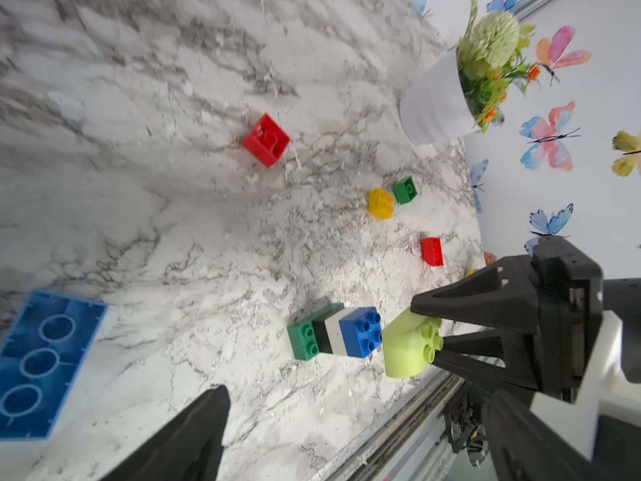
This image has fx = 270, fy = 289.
Q: Is the separation between the blue oblong brick near (32,364) and the tool tip below 350mm?
A: yes
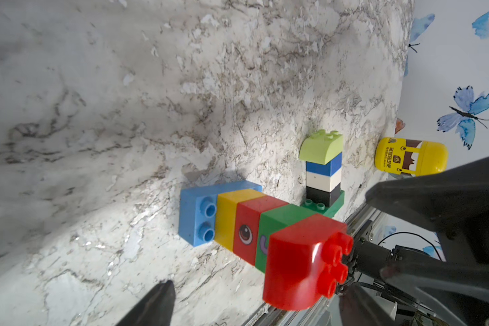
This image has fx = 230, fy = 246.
Q: Is the separation between the curved red brick near (300,262) and the tool tip below 10mm?
A: no
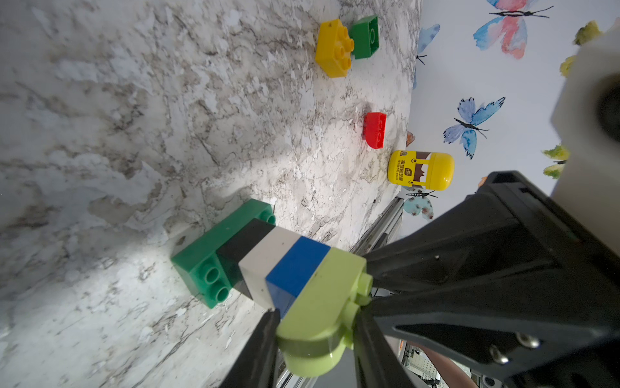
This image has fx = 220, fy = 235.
Q: Is the separation between the lime brick near (322,302) and the tool tip below 30mm?
A: yes
